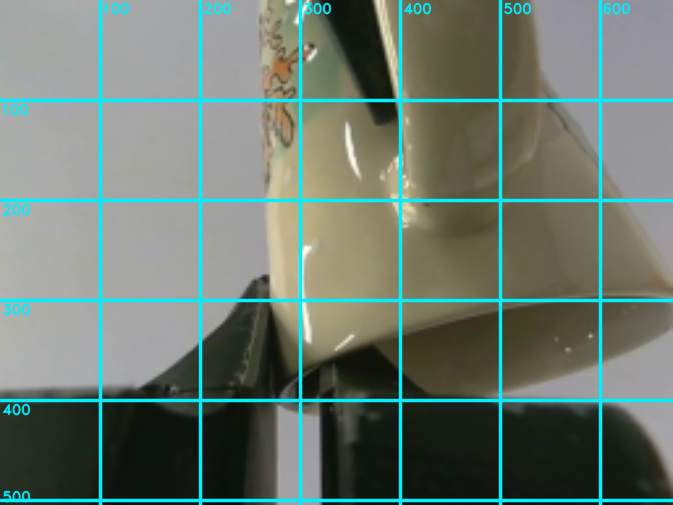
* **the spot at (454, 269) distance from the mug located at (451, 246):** 0.5 cm
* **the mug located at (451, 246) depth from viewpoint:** 9.7 cm
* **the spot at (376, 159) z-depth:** 10.4 cm
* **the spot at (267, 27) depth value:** 13.0 cm
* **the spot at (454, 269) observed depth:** 9.5 cm
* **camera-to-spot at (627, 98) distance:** 48.8 cm
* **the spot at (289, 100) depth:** 11.8 cm
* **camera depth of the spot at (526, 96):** 8.7 cm
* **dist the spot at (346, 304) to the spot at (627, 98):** 50.6 cm
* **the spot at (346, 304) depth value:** 9.7 cm
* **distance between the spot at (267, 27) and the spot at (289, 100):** 2.7 cm
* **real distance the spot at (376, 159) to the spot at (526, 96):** 3.1 cm
